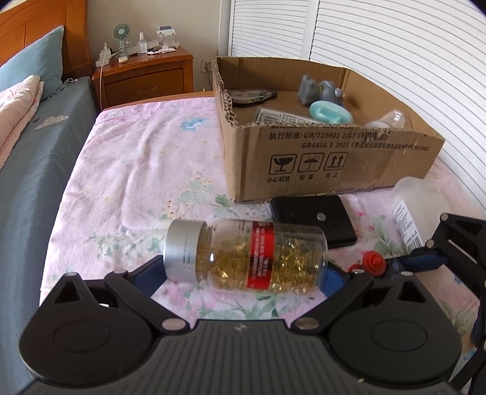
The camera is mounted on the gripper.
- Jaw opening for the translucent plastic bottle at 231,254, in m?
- I'd say 0.039 m.
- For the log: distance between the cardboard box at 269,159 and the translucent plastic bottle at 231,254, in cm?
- I get 7.9 cm.
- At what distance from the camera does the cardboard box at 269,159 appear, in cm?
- The camera is 16.2 cm from the cardboard box at 269,159.
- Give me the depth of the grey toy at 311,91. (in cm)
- Close to 29.3 cm.
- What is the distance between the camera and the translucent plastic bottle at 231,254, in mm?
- The depth is 115 mm.
